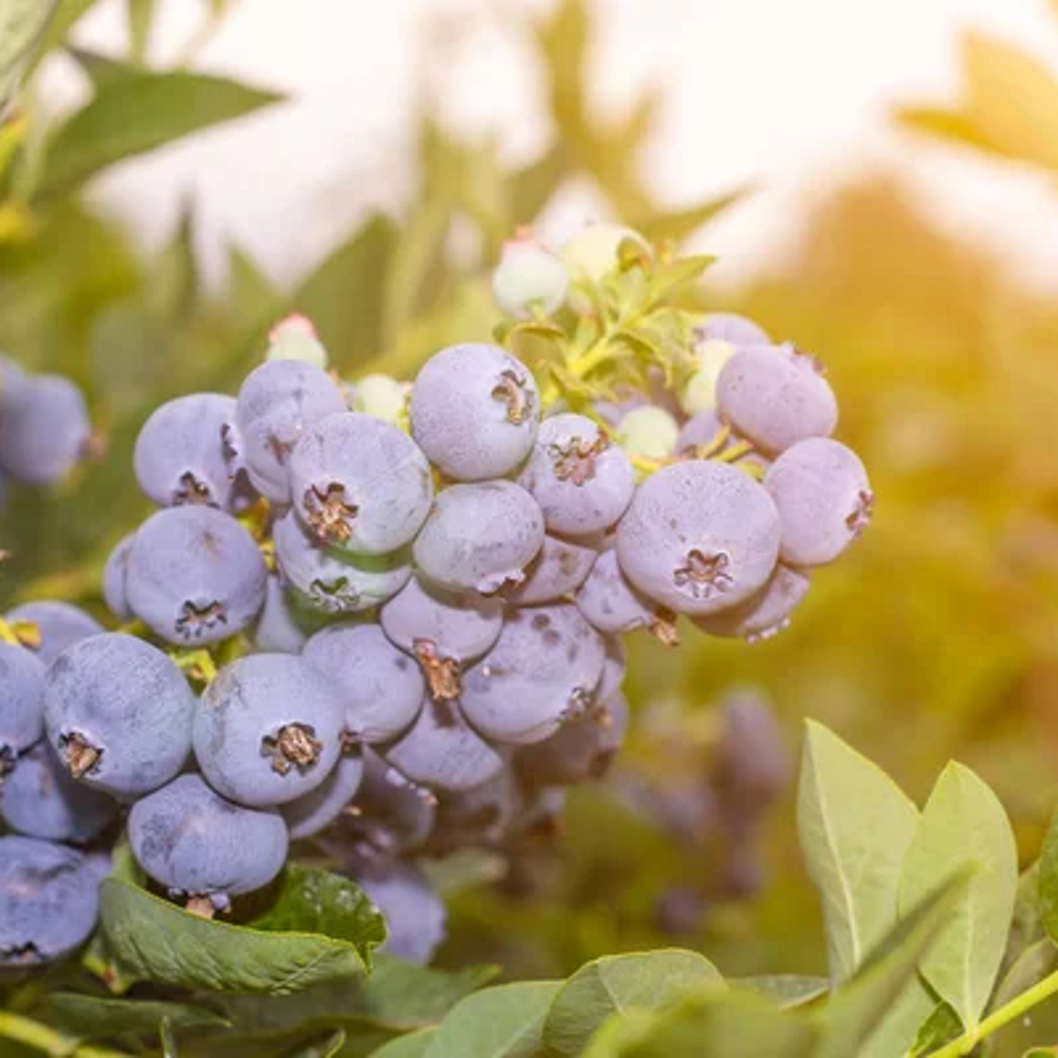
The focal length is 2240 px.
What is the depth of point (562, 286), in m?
0.239
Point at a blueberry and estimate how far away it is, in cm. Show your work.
Location: (120, 715)
Opposite edges: (80, 641), (157, 786)
Apparent size = √((157 - 80)² + (786 - 641)²) = 164 px
True size ≈ 1.6 cm
Depth = focal length · true size / apparent size = 2240 · 1.6 / 164 = 21.9 cm
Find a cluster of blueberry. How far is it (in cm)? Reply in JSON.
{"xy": [379, 620], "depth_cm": 22.8}
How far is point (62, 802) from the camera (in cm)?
22.9
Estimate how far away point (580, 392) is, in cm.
23.1
